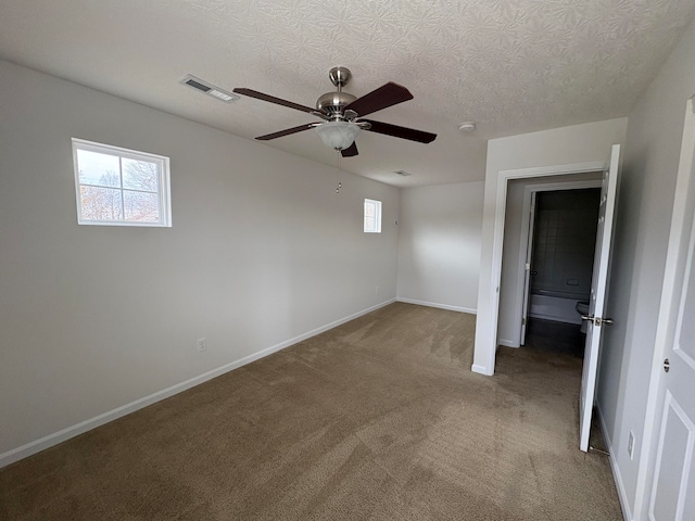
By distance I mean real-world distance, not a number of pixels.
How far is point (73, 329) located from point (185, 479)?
130cm

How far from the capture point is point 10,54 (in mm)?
1636

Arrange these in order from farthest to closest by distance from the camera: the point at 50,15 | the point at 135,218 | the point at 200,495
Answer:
the point at 135,218 > the point at 200,495 > the point at 50,15

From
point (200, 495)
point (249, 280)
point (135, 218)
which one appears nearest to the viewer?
point (200, 495)

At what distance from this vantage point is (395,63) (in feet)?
5.24

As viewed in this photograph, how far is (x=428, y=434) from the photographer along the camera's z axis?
84.4 inches

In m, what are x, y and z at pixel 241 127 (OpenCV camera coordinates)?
(-0.98, -1.24, 2.70)

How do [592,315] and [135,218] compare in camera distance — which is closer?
[592,315]

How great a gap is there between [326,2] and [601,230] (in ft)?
7.70

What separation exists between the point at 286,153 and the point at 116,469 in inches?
125

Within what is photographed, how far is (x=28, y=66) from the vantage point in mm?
1763

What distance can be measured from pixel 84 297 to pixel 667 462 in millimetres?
3359

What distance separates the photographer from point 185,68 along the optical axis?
175 cm

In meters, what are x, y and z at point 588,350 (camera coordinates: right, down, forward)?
(1.83, 0.68, 2.21)

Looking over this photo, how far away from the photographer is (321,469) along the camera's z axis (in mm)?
1809

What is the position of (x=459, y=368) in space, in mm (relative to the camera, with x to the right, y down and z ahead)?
(1235, 1188, 3189)

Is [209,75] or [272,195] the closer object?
[209,75]

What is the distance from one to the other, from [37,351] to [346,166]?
361 centimetres

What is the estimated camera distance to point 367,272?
5.28m

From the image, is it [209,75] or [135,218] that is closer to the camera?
[209,75]

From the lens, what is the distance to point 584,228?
4.93 metres

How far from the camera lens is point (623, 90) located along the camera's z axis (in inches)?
72.9

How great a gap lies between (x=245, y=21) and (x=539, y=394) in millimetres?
3522
